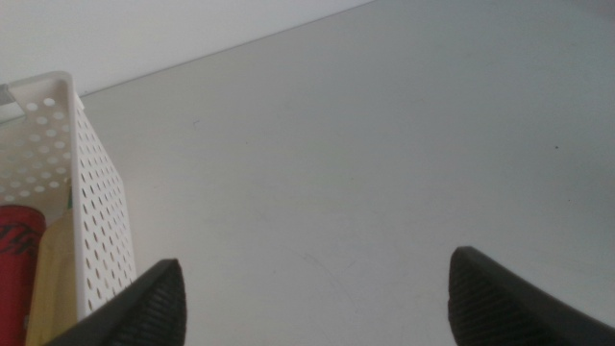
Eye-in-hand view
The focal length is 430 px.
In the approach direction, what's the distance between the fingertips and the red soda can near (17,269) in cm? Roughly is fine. 21
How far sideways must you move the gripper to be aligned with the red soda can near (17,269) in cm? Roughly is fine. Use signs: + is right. -25
